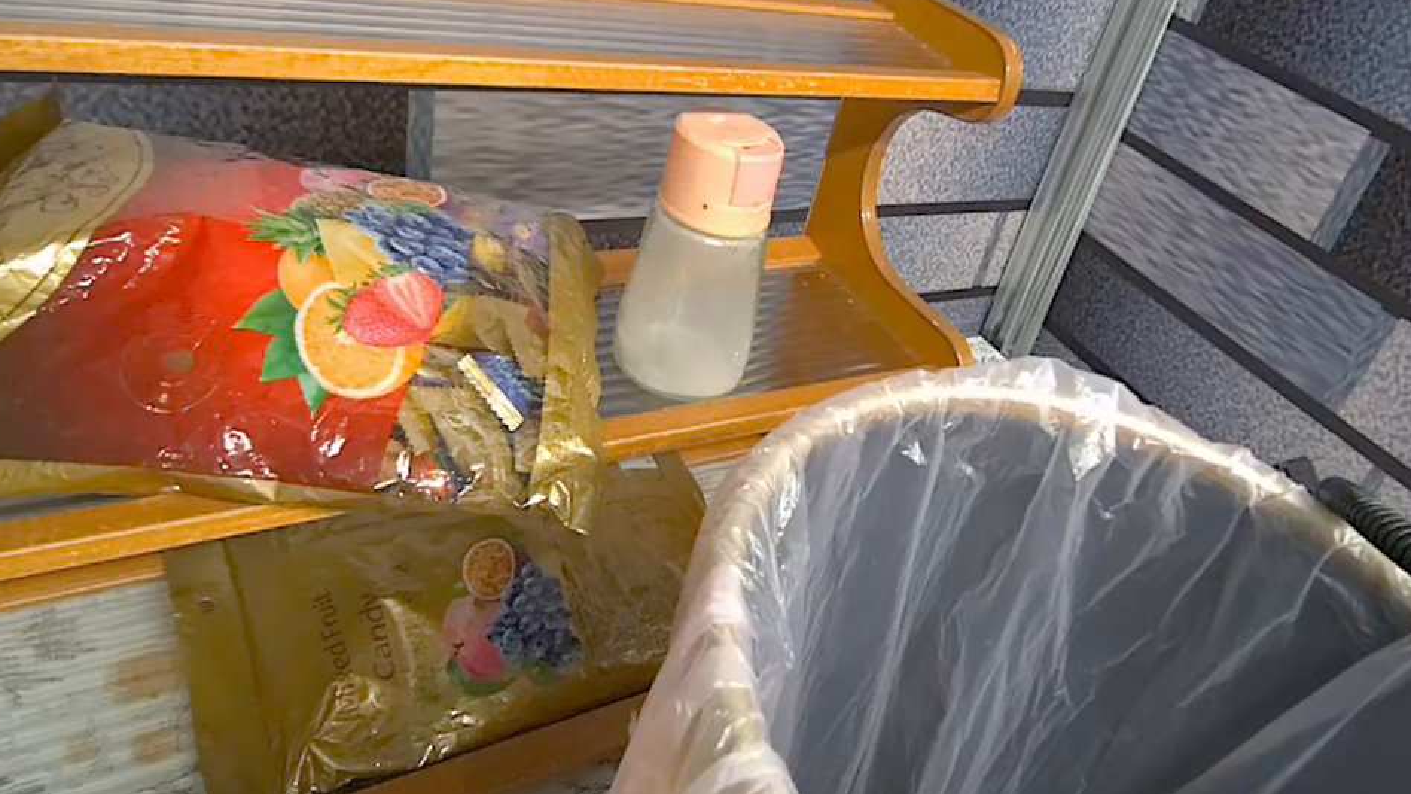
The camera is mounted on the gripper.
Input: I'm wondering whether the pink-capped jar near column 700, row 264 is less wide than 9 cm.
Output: yes
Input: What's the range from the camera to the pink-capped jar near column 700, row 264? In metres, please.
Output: 0.433 m
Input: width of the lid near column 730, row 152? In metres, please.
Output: 0.047 m
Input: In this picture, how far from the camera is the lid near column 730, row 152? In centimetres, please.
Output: 40.7 cm
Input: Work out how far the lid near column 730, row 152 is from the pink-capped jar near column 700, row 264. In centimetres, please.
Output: 4.9 cm
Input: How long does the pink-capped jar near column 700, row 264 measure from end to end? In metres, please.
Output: 0.121 m
